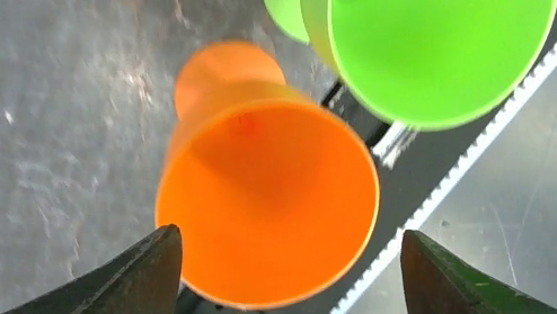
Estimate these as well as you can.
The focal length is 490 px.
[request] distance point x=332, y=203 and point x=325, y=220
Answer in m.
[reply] 0.008 m
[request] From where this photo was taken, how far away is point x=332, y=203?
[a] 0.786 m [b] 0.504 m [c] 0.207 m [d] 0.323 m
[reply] [c]
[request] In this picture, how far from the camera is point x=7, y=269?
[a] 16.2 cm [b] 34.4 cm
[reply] [b]
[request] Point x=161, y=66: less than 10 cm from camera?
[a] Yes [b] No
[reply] [b]
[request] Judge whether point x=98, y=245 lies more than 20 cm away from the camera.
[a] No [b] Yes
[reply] [b]
